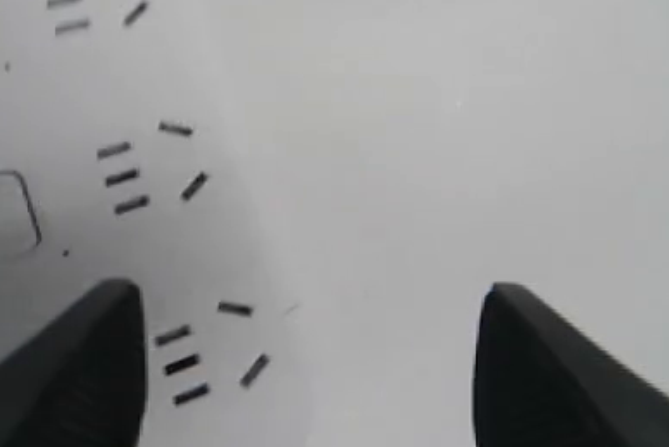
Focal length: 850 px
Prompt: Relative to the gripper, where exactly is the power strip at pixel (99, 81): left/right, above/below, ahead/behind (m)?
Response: 0.046m to the left, 0.021m up and 0.082m forward, relative to the hand.

